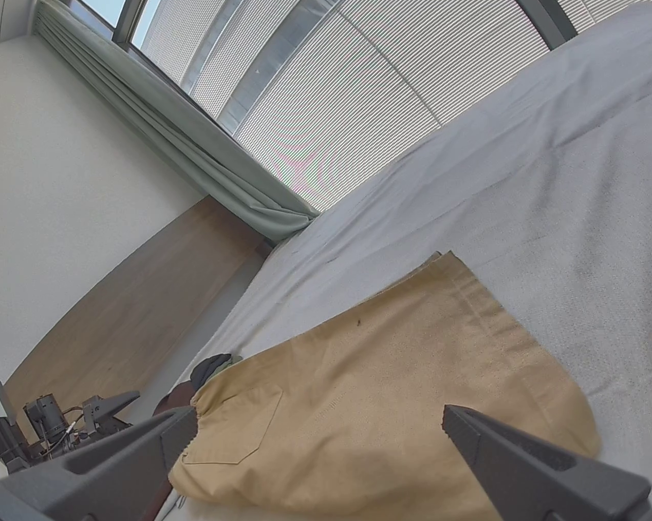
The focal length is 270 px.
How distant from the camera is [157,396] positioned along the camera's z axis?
0.783m

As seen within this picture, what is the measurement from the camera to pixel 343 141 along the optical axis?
1131mm

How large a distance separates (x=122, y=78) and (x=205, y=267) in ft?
3.667

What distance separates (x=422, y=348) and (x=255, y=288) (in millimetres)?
890

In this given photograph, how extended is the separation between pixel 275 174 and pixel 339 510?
1323 millimetres

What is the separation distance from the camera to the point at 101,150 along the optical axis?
41.68 inches

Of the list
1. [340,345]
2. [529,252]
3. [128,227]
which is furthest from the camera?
[128,227]

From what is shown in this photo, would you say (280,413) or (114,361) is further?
(114,361)

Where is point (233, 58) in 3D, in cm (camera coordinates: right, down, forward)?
(-42.3, -94.7, 103.2)

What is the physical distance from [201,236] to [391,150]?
0.967 meters

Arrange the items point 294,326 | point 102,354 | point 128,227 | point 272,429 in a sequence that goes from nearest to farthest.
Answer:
point 272,429 < point 294,326 < point 102,354 < point 128,227

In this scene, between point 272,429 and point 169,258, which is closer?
point 272,429

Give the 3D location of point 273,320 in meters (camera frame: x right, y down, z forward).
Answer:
(-0.119, 0.135, 0.585)

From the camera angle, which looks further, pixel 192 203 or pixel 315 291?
pixel 192 203

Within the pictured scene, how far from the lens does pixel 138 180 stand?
114.9 centimetres

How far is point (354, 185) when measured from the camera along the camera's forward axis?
123.9cm

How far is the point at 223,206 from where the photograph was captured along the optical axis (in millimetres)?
1388

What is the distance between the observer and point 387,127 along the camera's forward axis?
1053 millimetres

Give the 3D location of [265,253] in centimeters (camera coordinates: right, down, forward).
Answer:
(-33.2, -3.8, 144.1)

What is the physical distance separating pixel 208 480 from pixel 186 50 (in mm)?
1663

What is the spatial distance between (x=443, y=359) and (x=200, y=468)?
0.303 metres

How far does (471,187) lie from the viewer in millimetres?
374

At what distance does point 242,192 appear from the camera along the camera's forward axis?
125.4cm
